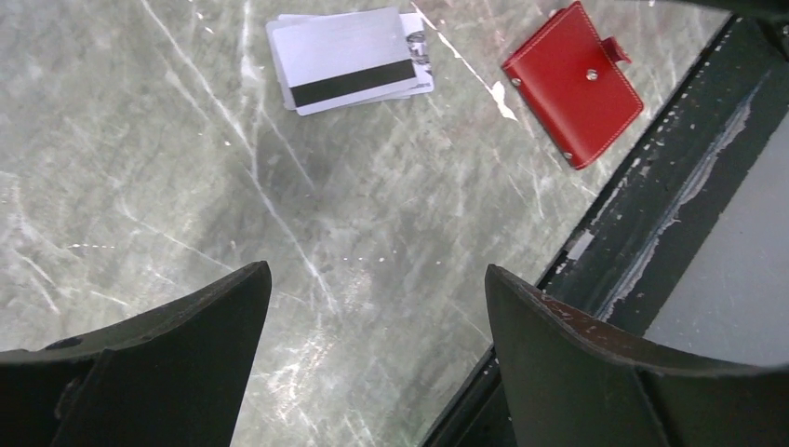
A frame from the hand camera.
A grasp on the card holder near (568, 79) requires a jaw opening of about 84 millimeters.
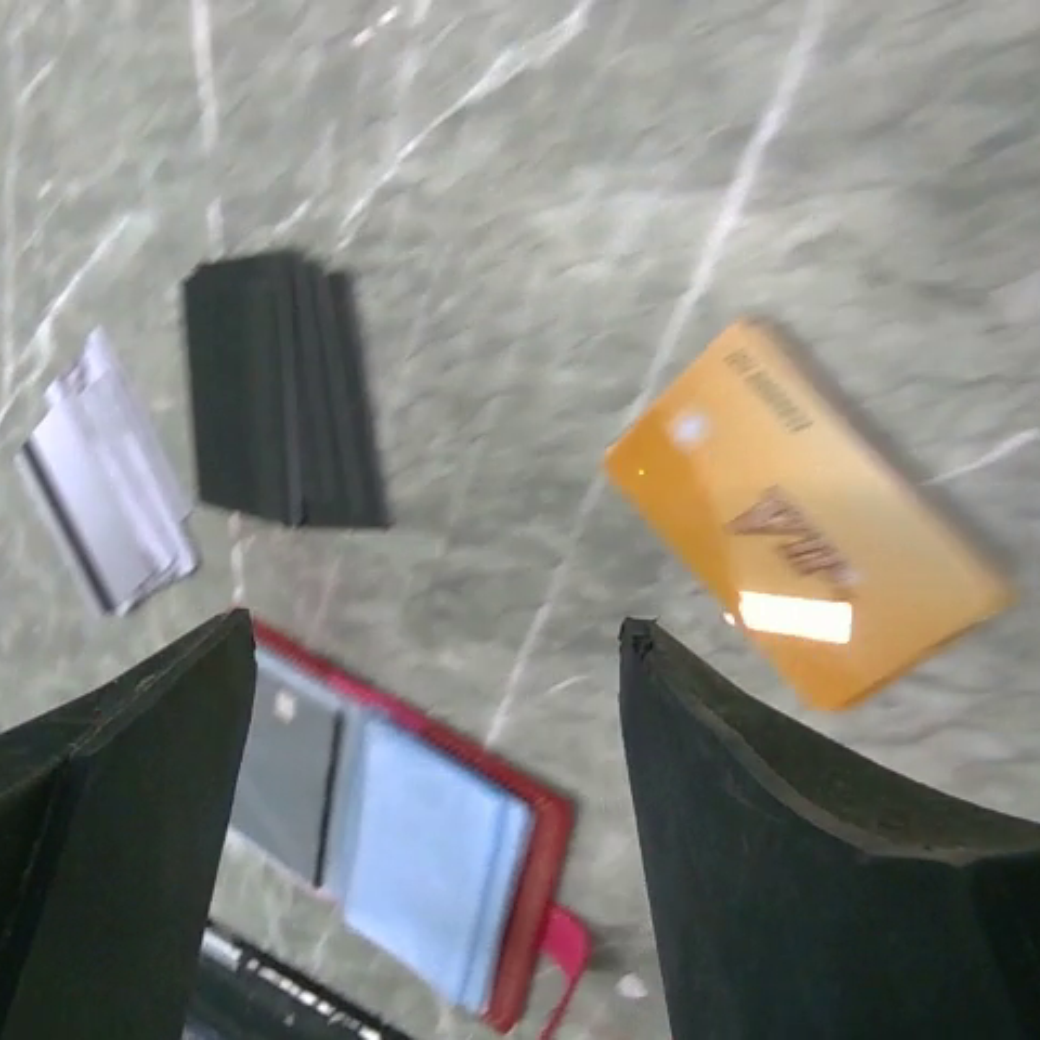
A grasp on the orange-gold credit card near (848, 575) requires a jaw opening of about 54 millimeters.
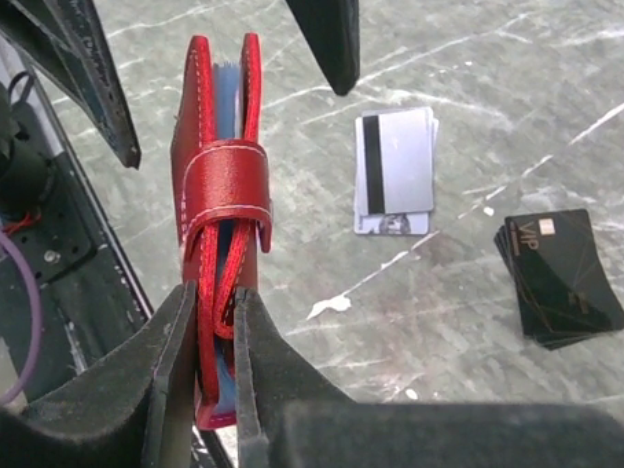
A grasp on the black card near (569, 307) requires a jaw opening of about 56 millimeters.
